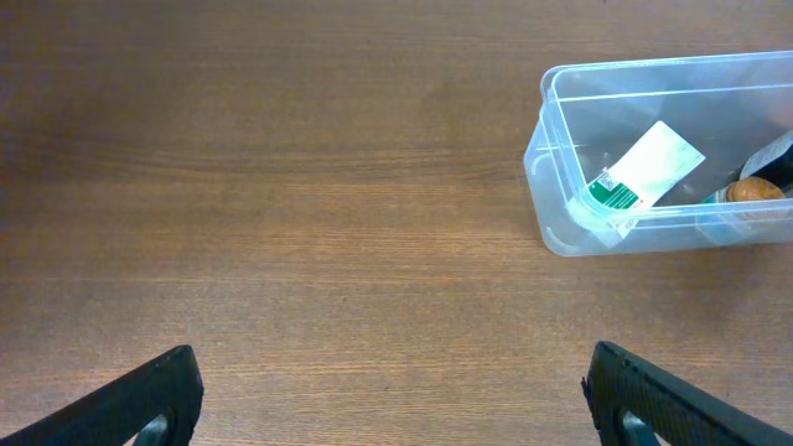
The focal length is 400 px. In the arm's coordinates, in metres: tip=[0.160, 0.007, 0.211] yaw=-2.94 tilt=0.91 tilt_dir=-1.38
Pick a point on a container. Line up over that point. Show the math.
Container: at (720, 97)
Spot straight below the gripper: (393, 402)
Offset right in the image: about 0.287 m
Offset up in the image: about 0.244 m
Image right, in the arm's axes = (cos(yaw), sin(yaw)) = (cos(-2.94), sin(-2.94)) = (-0.980, -0.200)
Image up, in the arm's axes = (-sin(yaw), cos(yaw)) = (0.200, -0.980)
Move = offset right * image right + offset up * image up = 0.287 * (-0.980, -0.200) + 0.244 * (0.200, -0.980) = (-0.232, -0.297) m
Goal = tip + move = (0.160, 0.007) + (-0.232, -0.297) = (-0.072, -0.290) m
Distance to move = sqrt((-0.232)^2 + (-0.297)^2) = 0.377 m
Lined up to begin with (within 0.02 m)? 0.377 >= 0.02, so no
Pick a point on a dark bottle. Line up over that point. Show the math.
Dark bottle: at (770, 165)
Spot straight below the gripper: (393, 402)
Offset right in the image: about 0.319 m
Offset up in the image: about 0.184 m
Image right, in the arm's axes = (cos(yaw), sin(yaw)) = (cos(-2.94), sin(-2.94)) = (-0.980, -0.200)
Image up, in the arm's axes = (-sin(yaw), cos(yaw)) = (0.200, -0.980)
Move = offset right * image right + offset up * image up = 0.319 * (-0.980, -0.200) + 0.184 * (0.200, -0.980) = (-0.276, -0.244) m
Goal = tip + move = (0.160, 0.007) + (-0.276, -0.244) = (-0.116, -0.237) m
Distance to move = sqrt((-0.276)^2 + (-0.244)^2) = 0.368 m
Lined up to begin with (within 0.02 m)? 0.368 >= 0.02, so no
